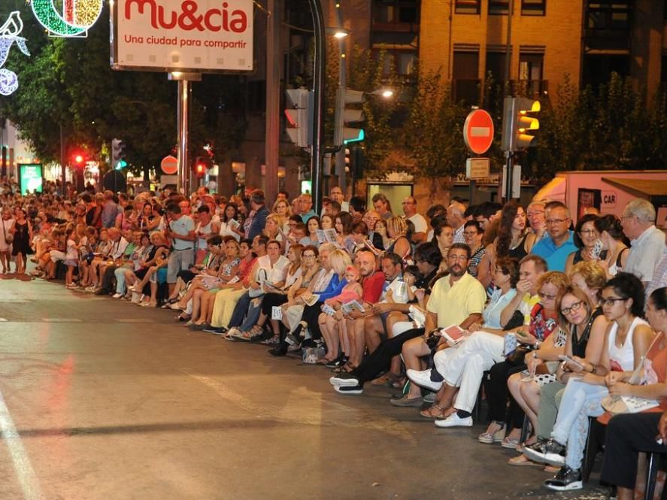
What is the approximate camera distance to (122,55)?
23.1 meters

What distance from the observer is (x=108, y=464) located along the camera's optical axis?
8260 millimetres

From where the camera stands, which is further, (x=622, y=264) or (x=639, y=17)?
(x=639, y=17)

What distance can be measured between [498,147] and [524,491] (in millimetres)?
29510

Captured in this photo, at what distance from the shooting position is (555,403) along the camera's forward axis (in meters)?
8.58

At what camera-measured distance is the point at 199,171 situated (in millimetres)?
46534

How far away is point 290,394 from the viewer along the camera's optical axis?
11354 millimetres

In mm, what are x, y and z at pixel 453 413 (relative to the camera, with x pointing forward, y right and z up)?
(10025, 1090, -1487)

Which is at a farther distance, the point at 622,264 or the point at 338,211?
the point at 338,211

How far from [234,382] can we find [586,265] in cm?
453

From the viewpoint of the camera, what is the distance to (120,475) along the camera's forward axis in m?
7.97

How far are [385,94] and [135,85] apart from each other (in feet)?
49.3

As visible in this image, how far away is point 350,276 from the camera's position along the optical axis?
13218 millimetres

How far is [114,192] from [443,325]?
2105 centimetres

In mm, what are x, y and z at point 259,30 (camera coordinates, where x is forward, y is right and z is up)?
(45581, -3050, 9089)

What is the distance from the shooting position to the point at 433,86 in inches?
1488

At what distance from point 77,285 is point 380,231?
34.1 feet

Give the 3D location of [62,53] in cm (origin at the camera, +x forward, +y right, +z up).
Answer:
(4397, -1080, 786)

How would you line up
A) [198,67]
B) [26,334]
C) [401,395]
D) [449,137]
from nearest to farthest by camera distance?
[401,395] < [26,334] < [198,67] < [449,137]

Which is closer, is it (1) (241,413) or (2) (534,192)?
(1) (241,413)

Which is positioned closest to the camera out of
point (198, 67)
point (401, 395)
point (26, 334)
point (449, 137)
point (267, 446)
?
point (267, 446)

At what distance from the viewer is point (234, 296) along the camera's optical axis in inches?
633

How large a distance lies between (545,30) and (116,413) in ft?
105
